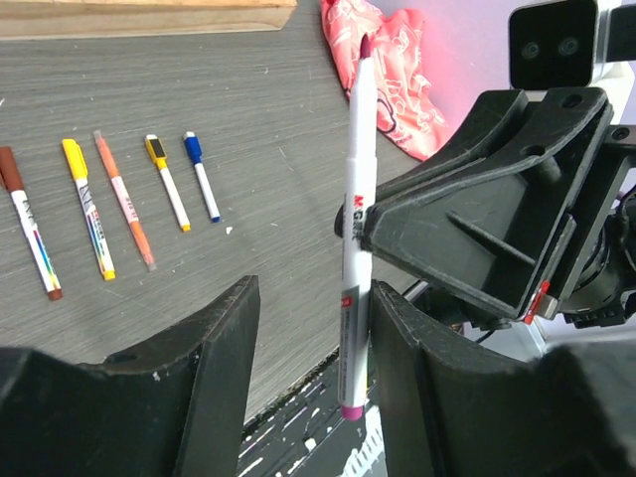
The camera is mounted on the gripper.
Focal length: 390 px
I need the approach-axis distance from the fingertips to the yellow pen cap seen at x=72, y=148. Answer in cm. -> approx. 21.8 centimetres
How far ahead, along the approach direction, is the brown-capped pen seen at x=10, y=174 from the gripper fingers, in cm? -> approx. 17.1 centimetres
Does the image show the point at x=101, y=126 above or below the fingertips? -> above
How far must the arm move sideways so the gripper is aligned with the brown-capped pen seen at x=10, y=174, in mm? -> 263 millimetres left
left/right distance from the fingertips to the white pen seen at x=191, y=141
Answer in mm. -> 145 millimetres left
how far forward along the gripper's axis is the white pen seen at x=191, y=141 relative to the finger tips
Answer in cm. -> approx. 29.0 centimetres
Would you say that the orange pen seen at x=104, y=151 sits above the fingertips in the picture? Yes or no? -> yes
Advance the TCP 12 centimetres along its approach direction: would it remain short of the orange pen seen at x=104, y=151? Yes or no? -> yes
